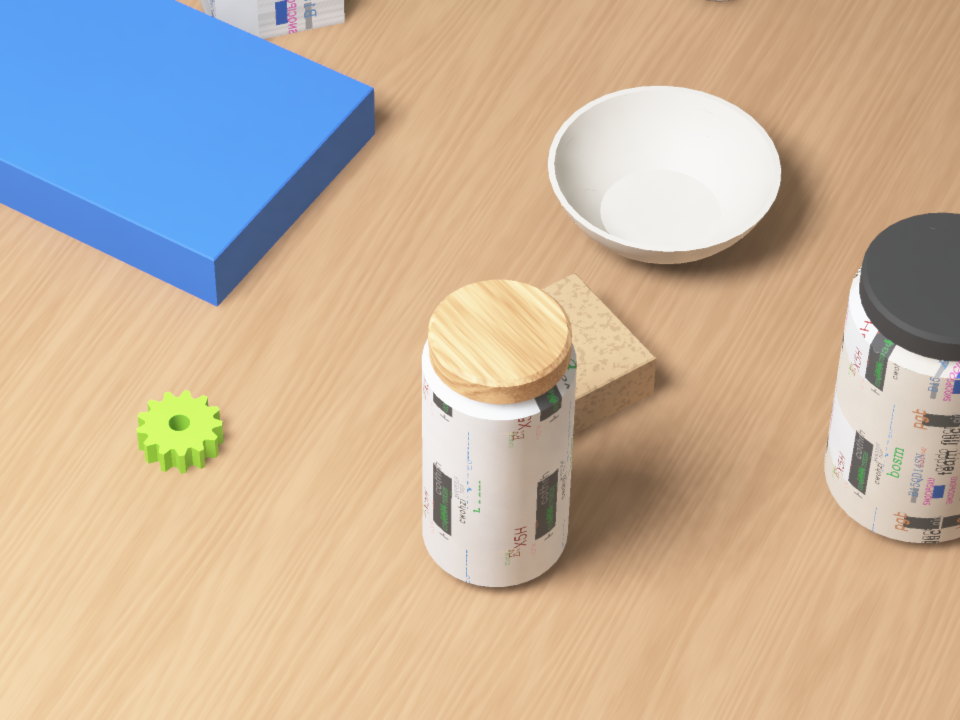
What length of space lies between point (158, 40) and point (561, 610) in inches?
15.18

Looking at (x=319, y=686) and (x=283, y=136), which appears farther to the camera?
(x=283, y=136)

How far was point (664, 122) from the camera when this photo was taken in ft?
5.047

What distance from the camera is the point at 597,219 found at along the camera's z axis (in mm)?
1514

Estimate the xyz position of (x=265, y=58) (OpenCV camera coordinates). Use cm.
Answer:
(-10.7, -15.1, 154.6)

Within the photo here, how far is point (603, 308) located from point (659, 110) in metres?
0.137

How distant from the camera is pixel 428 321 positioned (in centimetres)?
147.6

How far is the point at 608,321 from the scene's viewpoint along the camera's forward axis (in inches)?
56.80

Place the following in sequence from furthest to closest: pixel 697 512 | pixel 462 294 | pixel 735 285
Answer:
pixel 735 285 > pixel 697 512 > pixel 462 294

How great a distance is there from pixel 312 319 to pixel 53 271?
130 mm

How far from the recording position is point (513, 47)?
5.259 feet

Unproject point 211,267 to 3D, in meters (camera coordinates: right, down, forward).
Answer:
(-0.127, -0.044, 1.460)

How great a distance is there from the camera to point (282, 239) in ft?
4.956

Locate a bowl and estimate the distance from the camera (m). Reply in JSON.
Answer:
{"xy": [664, 173], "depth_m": 1.538}

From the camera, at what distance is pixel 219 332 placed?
1470mm

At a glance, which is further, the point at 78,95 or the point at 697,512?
the point at 78,95

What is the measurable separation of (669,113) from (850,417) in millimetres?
244

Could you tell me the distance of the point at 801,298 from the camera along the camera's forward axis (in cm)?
148.9
